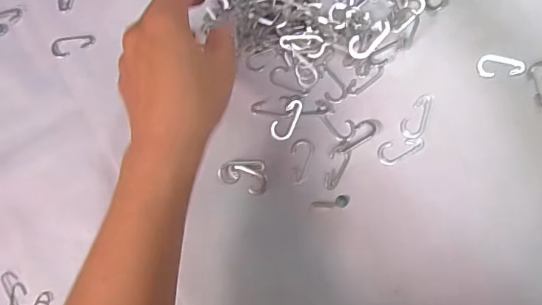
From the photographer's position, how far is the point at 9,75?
403 millimetres

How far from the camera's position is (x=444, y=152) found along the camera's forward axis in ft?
1.181

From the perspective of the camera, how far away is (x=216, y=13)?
385 mm

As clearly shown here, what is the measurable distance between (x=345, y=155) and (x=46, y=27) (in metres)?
0.287

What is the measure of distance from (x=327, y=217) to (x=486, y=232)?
12.0 cm

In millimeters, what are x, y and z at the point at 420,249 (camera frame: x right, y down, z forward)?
(117, 75, 348)

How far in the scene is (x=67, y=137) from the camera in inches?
14.86

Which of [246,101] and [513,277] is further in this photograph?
[246,101]

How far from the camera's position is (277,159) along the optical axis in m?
0.373

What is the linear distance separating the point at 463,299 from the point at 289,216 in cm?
14.5

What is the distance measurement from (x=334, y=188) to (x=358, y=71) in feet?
0.328

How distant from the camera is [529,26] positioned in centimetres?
37.3

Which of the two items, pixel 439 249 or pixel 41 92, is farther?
pixel 41 92

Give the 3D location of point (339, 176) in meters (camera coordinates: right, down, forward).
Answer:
(0.055, 0.020, 0.363)

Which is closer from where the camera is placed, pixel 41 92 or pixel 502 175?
pixel 502 175

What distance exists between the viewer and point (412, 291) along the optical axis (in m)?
0.343

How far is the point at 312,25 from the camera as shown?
1.221ft

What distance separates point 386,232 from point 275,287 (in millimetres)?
98

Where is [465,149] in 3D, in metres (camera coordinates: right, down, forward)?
(0.155, -0.002, 0.358)

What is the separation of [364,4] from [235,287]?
0.838ft

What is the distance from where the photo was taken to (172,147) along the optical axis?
0.809 ft
